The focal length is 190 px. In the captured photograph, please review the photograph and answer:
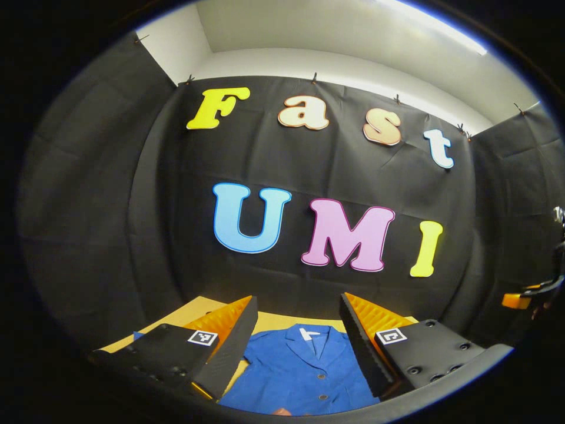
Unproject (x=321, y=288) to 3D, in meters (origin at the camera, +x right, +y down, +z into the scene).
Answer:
(0.165, 0.378, 0.742)

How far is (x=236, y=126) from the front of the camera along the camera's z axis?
2.596 ft

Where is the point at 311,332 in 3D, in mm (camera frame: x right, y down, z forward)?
(105, 540, 598)

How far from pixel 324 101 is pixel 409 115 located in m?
0.464

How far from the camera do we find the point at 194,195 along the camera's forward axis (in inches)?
31.58

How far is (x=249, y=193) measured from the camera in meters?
0.776

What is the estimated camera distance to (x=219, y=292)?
2.637ft

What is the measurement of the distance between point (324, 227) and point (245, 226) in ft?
1.068

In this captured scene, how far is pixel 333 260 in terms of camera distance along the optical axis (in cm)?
73.6

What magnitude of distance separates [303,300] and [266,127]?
0.899 meters

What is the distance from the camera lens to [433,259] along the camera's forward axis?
0.643m

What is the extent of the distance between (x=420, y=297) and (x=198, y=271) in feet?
3.590

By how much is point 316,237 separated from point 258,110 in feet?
2.372

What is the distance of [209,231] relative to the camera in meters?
0.796

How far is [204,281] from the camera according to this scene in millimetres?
810

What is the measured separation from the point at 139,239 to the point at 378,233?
1112 millimetres

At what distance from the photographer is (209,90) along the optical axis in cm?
81.6

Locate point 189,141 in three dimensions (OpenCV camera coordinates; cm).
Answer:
(-47.6, -40.6, 81.0)
